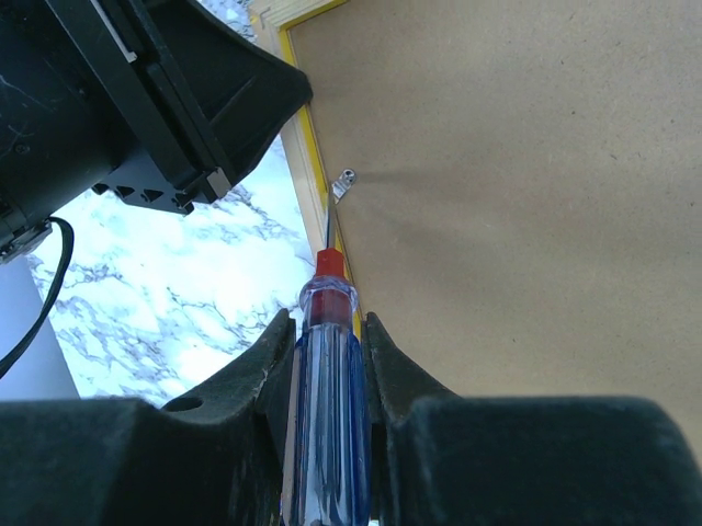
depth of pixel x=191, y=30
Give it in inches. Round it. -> It's 6 in away.
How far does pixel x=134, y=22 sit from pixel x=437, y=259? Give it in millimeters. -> The distance is about 154 mm.
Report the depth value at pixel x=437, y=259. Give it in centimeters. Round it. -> The camera is 21 cm from pixel x=437, y=259.
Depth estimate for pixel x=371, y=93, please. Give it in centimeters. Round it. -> Depth: 20 cm.
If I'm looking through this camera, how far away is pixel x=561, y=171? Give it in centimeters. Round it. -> Depth: 17 cm.
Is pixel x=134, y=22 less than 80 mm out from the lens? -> Nope.
